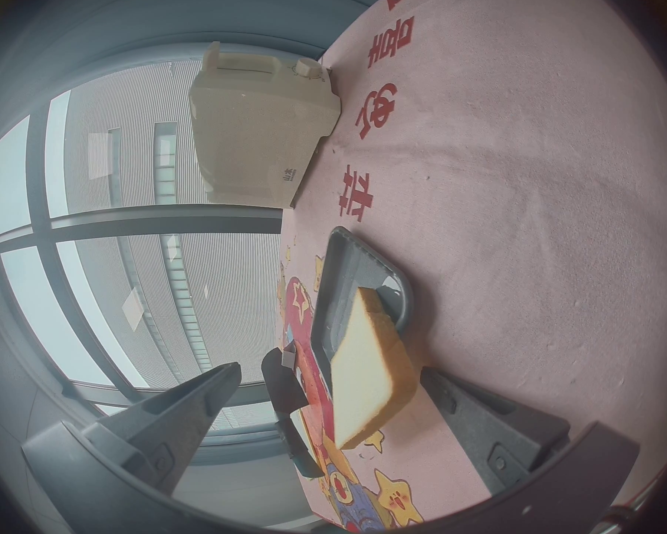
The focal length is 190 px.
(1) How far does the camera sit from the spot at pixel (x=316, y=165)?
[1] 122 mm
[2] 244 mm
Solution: 2
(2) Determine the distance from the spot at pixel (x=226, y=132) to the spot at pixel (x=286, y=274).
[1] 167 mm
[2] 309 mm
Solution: 2
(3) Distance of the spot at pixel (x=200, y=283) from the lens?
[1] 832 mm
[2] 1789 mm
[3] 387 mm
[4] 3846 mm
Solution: 1
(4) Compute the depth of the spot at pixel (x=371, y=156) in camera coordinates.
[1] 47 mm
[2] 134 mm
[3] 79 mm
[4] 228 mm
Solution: 2
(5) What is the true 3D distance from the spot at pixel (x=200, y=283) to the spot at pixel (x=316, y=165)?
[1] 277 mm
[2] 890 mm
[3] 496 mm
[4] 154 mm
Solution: 2
